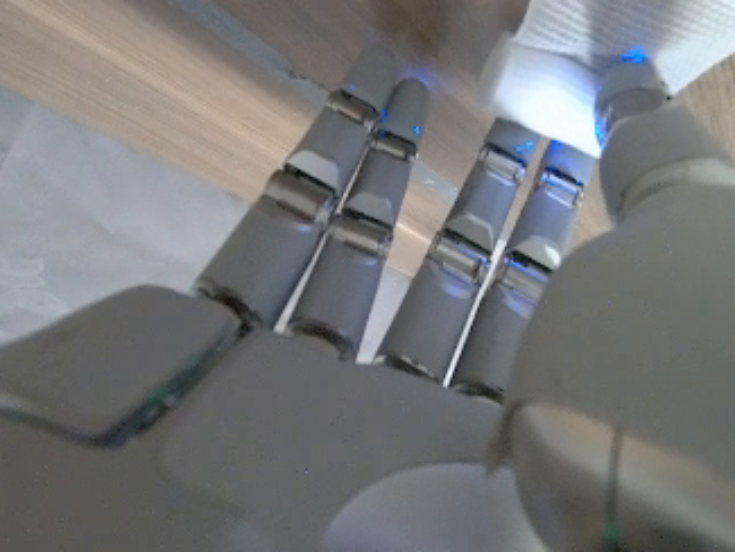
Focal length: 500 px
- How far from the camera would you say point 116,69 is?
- 25.9 cm.
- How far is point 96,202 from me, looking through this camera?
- 40.7 cm.
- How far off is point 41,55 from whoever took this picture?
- 27.8 cm.
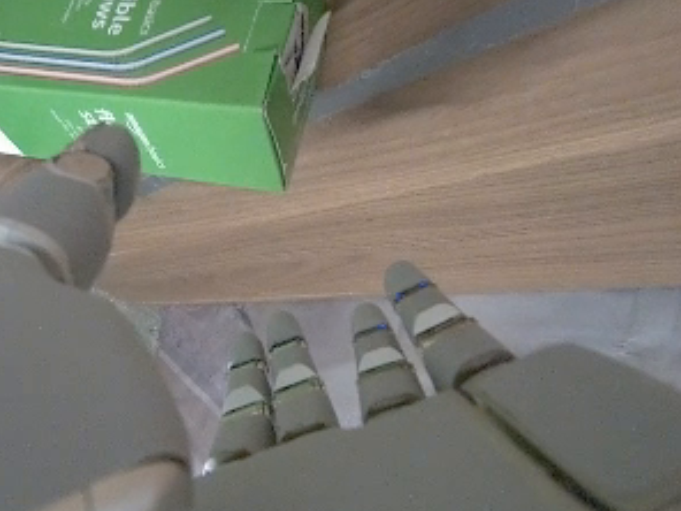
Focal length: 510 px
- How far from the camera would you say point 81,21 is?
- 22.7 cm.
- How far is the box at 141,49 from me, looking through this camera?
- 21.7 cm.
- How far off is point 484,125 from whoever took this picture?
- 30.6 cm.
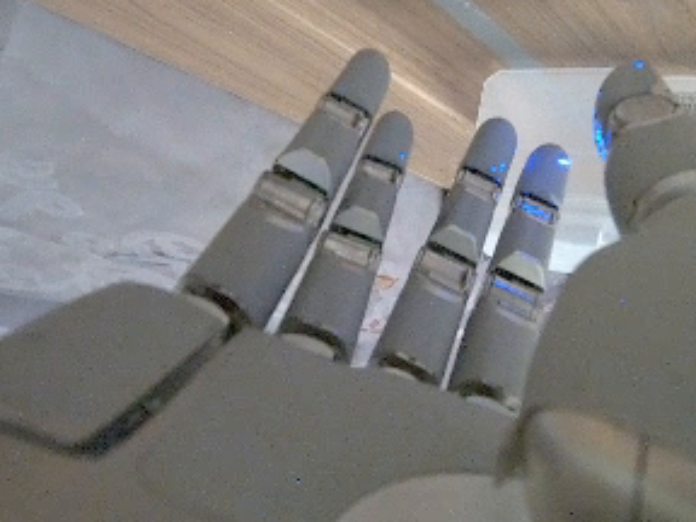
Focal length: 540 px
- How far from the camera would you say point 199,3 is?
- 34.4 cm.
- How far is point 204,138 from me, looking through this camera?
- 47.5 cm.
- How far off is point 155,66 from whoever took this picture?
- 45.1 cm.
